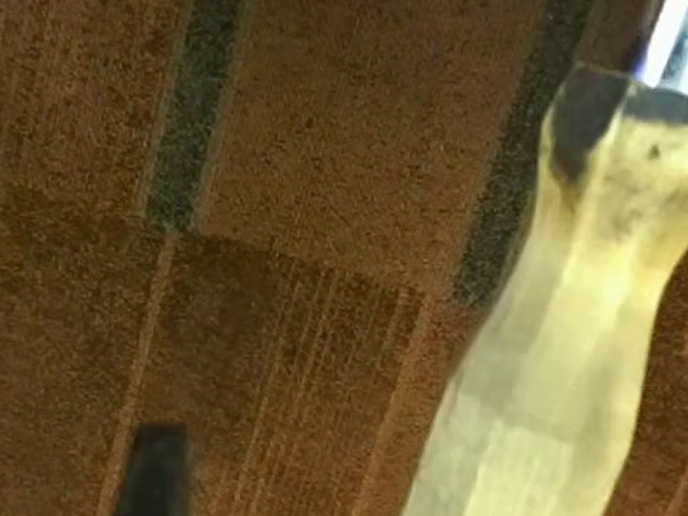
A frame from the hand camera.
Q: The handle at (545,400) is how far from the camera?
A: approximately 20.9 cm
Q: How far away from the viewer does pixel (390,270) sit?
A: approximately 110.1 cm
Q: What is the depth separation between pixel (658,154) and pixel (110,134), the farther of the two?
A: approximately 82.3 cm
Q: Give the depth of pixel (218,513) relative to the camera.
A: approximately 114.5 cm
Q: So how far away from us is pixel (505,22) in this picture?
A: approximately 104.7 cm
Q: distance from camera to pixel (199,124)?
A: approximately 103.1 cm
